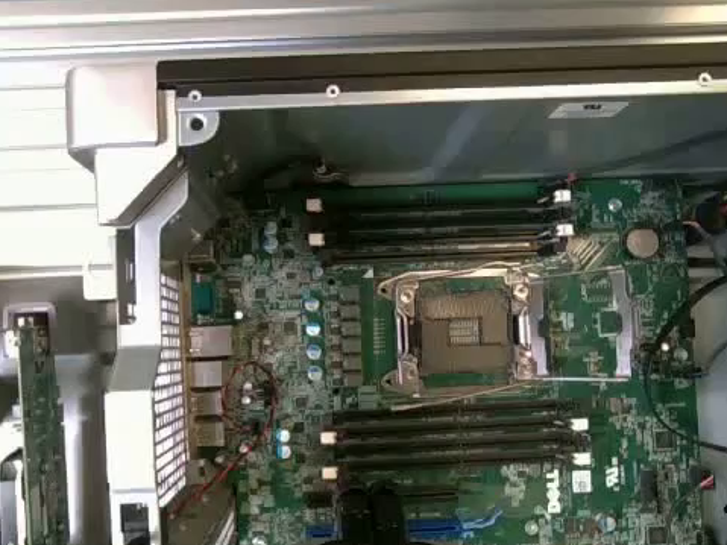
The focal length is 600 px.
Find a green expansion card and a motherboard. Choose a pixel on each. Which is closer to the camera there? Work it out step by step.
Green expansion card: pixel (32, 472), depth ≈ 30.3 cm
Motherboard: pixel (437, 340), depth ≈ 36.3 cm
Comparison: 30.3 < 36.3
Closer: green expansion card
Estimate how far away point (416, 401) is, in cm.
36.1
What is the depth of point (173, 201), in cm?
23.0
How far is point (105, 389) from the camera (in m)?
0.379
